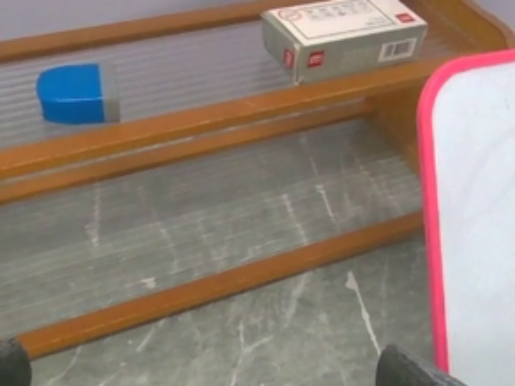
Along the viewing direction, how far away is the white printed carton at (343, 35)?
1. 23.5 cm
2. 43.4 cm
2
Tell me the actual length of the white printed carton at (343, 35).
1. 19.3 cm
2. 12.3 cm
2
